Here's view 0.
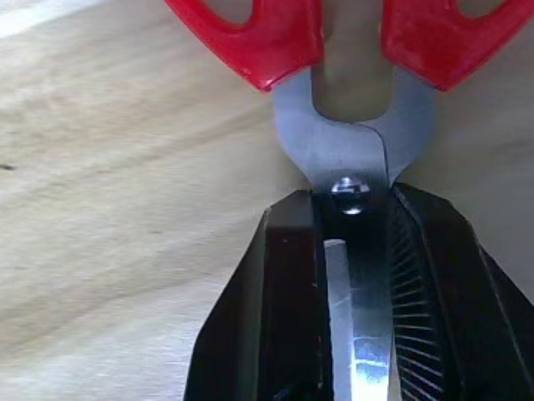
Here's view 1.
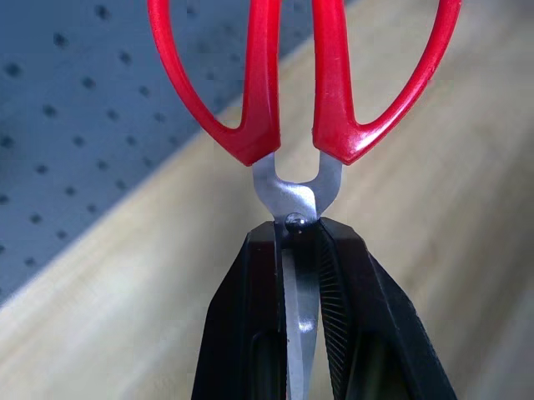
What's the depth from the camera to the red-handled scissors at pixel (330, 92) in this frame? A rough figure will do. 8 centimetres.
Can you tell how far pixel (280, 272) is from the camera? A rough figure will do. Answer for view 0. 7 centimetres.
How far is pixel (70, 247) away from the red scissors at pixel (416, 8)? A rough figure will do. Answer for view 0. 8 centimetres.
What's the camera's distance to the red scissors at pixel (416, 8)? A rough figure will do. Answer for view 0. 9 centimetres.
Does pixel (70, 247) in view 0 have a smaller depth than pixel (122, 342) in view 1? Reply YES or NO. YES.
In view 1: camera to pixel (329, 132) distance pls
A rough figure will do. 9 centimetres.
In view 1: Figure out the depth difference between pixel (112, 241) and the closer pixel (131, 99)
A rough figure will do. 3 centimetres.
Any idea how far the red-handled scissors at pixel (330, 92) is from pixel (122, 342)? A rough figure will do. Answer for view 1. 19 centimetres.
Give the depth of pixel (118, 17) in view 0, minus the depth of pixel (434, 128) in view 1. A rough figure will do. -13 centimetres.
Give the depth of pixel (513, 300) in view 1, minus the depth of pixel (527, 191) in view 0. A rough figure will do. 8 centimetres.
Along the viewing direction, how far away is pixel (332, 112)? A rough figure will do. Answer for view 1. 8 centimetres.
